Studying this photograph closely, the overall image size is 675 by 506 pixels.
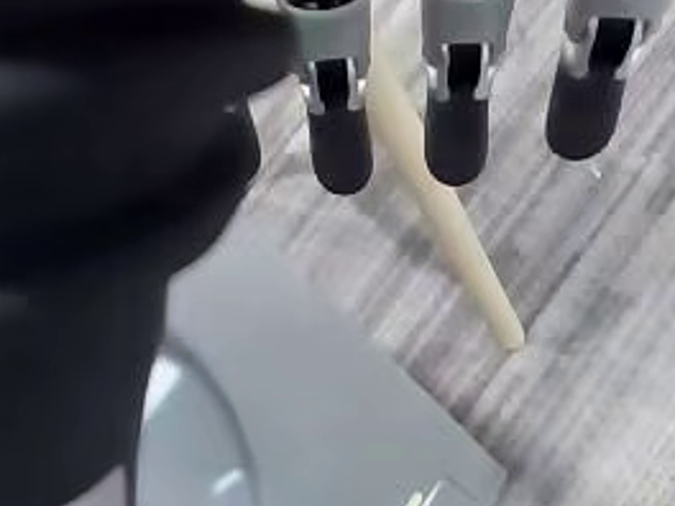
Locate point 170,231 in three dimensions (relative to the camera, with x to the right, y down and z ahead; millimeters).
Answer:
(-13, -2, 63)

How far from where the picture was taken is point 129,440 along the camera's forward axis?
0.235ft

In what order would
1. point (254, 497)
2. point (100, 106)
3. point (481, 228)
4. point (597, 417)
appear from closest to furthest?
1. point (100, 106)
2. point (254, 497)
3. point (597, 417)
4. point (481, 228)

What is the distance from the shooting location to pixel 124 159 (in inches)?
2.24

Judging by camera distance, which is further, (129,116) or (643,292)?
(643,292)

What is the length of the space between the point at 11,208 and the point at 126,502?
0.035 m

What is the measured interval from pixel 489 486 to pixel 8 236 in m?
0.563

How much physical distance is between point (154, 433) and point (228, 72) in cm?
26.7

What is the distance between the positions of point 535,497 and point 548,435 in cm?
4.9

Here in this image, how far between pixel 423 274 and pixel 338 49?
0.599 m

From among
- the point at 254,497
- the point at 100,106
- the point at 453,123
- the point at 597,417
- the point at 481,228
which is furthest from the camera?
the point at 481,228

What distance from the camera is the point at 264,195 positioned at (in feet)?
2.918

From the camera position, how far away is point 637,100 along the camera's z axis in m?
0.758

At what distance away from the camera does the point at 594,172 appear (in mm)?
735

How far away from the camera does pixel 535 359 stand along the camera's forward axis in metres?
0.663

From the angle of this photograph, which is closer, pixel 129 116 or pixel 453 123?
pixel 129 116

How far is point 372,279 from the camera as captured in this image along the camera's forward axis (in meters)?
0.769

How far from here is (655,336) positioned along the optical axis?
635 mm

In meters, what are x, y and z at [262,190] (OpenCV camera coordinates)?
(-0.084, -0.069, 0.894)

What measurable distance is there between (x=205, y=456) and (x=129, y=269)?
28.1 centimetres

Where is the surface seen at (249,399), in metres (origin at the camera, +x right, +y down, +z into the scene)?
(-0.037, 0.062, 0.335)

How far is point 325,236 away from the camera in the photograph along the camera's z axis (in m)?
0.822

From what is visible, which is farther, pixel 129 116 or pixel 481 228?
pixel 481 228
